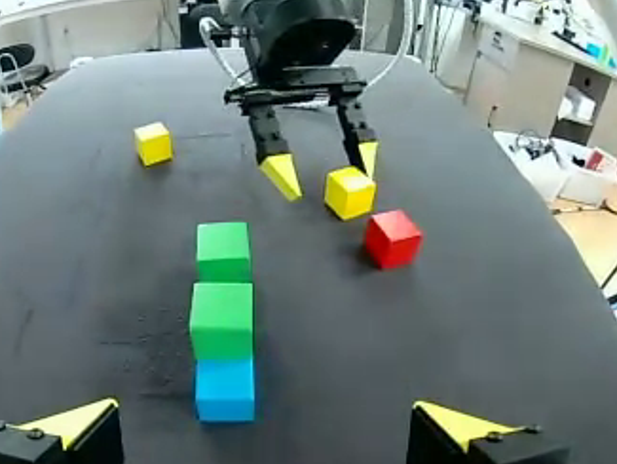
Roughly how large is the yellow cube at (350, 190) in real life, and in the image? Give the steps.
Real span ≈ 4.3 cm
Edge pixels: (350, 168), (350, 217)
Span in pixels = 217 - 168 = 49 px
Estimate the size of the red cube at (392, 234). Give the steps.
Real span ≈ 4.2 cm
Edge pixels: (392, 212), (392, 267)
Span in pixels = 267 - 212 = 55 px
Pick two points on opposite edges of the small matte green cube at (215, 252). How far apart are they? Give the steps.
Real span ≈ 3.0 cm
Edge pixels: (196, 252), (249, 252)
Span in pixels = 249 - 196 = 53 px
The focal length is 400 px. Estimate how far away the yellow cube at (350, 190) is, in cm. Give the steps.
Distance = focal length × real span / span in pixels = 400 × 4.3 / 49 = 35.1 cm
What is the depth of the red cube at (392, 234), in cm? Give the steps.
Distance = focal length × real span / span in pixels = 400 × 4.2 / 55 = 30.5 cm
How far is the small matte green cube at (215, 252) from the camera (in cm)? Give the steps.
Distance = focal length × real span / span in pixels = 400 × 3.0 / 53 = 22.6 cm
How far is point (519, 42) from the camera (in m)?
1.381
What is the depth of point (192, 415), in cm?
21.7
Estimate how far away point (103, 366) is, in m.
0.236
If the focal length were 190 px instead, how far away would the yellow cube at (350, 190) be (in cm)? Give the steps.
Distance = focal length × real span / span in pixels = 190 × 4.3 / 49 = 16.7 cm
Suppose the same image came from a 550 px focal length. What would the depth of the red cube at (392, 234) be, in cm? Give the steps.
Distance = focal length × real span / span in pixels = 550 × 4.2 / 55 = 42.0 cm
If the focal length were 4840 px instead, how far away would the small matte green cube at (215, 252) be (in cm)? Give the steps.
Distance = focal length × real span / span in pixels = 4840 × 3.0 / 53 = 274.0 cm
